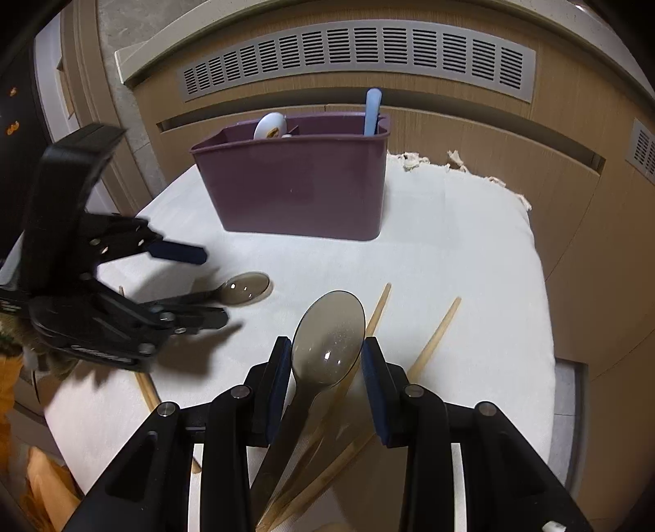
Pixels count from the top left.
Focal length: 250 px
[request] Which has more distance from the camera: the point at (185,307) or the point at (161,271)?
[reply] The point at (161,271)
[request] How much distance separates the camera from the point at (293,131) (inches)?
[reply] Approximately 8.9 inches
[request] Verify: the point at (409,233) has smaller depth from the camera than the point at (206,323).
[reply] No
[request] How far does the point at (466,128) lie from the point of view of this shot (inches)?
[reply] Approximately 10.0 inches
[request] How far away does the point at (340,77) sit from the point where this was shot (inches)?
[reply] Approximately 10.5 inches
